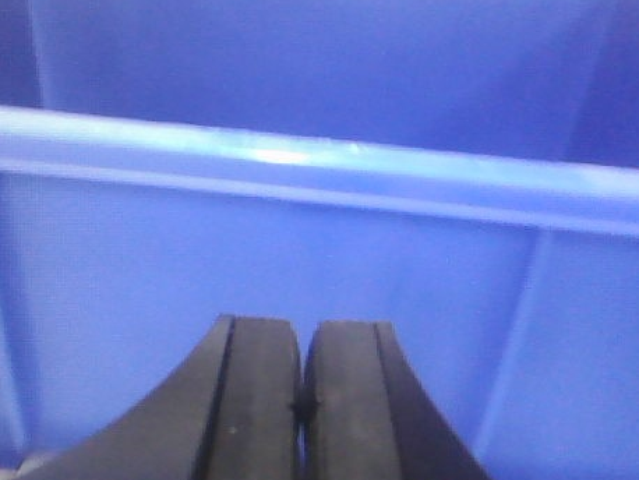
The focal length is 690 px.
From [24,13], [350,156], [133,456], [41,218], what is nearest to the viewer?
[133,456]

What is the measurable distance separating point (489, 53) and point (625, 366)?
12.48 inches

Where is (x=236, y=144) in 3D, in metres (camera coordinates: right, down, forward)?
(-0.026, -0.030, 0.217)

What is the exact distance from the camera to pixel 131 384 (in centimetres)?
29.1

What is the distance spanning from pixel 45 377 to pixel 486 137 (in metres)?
0.395

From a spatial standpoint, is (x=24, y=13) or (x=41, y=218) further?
(x=24, y=13)

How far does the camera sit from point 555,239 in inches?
9.43

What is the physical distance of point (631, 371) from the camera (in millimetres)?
278

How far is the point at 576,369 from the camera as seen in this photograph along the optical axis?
0.277 metres

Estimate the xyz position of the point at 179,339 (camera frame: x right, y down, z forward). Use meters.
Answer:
(-0.056, 0.040, 0.277)

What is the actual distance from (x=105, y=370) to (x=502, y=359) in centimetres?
16.1

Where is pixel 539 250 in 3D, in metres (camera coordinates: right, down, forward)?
(0.075, 0.003, 0.241)

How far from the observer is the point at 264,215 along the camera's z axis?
239 mm

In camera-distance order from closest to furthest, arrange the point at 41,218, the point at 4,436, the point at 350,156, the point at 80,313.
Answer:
the point at 350,156
the point at 41,218
the point at 80,313
the point at 4,436

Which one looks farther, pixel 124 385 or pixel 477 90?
pixel 477 90

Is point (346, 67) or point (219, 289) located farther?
point (346, 67)

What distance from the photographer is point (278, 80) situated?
0.541 meters

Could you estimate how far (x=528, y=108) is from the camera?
54.9 centimetres

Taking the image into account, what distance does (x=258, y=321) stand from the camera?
0.120 m

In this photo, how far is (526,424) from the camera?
294 mm

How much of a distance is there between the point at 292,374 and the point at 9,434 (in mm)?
253

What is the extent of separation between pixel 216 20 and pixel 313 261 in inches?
13.03

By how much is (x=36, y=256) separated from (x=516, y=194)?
6.85 inches
